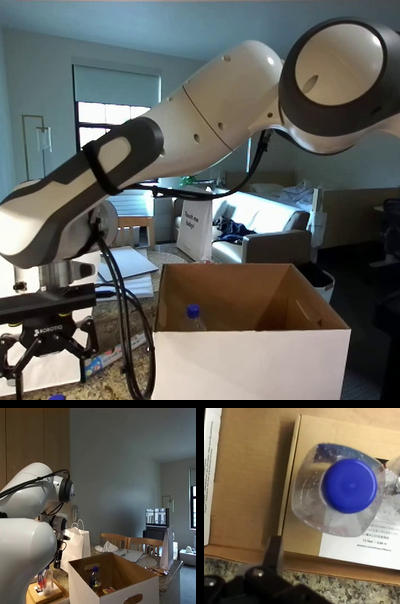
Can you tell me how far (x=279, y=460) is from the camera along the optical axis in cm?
35.2

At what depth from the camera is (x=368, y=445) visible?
0.325 m

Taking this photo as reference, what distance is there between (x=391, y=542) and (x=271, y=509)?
0.154 meters

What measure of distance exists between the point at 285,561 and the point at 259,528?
57 millimetres

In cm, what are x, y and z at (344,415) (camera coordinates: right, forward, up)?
(5.4, 34.9, 11.3)

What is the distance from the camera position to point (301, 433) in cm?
32.6

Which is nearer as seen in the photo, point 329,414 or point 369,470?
point 369,470

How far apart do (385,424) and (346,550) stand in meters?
0.165

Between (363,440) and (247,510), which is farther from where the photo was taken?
(247,510)

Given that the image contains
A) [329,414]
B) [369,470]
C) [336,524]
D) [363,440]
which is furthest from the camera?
[329,414]

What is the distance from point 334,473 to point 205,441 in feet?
0.736

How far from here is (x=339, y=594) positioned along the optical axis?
0.358m

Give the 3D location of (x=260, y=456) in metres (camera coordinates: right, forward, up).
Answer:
(-0.053, 0.353, 0.063)

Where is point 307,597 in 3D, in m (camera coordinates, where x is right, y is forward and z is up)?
(0.002, 0.092, -0.031)

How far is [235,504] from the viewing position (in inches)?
13.96

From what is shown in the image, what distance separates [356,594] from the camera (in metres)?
0.358

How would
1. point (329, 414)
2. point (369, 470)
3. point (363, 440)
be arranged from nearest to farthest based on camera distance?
point (369, 470), point (363, 440), point (329, 414)

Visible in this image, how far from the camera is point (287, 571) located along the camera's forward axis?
1.172 feet

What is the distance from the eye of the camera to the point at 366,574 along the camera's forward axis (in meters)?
0.319

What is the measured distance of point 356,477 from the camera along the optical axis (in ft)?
0.481

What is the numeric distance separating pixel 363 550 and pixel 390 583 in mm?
48

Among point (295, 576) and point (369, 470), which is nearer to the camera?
point (369, 470)

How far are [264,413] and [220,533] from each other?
0.533 feet
